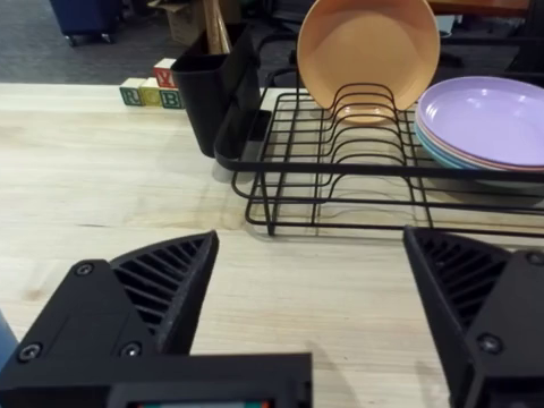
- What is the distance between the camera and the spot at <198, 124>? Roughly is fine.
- 16 inches.
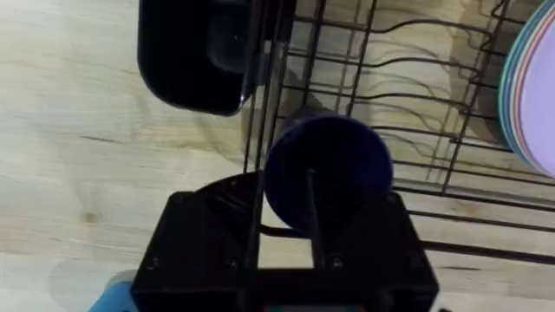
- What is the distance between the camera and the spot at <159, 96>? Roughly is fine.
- 6 inches.
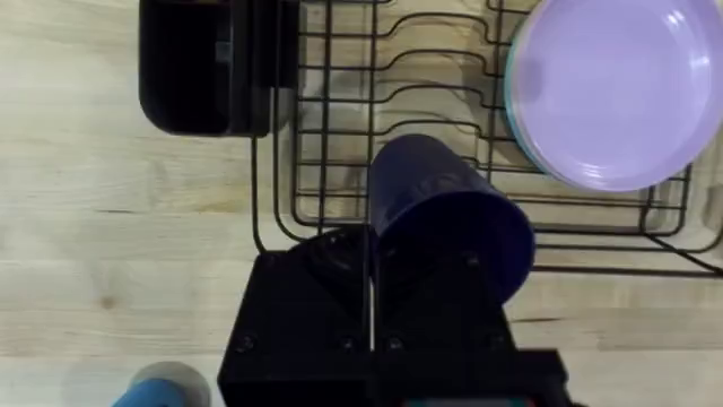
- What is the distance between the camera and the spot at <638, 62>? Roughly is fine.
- 13 inches.
